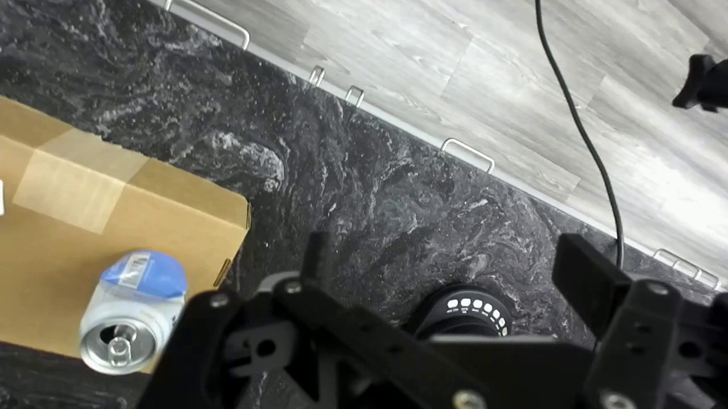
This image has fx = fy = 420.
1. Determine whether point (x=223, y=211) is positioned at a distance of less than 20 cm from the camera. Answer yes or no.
no
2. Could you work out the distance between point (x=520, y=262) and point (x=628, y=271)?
24.3 cm
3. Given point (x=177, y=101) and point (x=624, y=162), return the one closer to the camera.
point (x=177, y=101)
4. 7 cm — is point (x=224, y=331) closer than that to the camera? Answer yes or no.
no
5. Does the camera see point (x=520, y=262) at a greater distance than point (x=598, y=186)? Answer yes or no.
no
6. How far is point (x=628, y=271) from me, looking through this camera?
73.6 cm
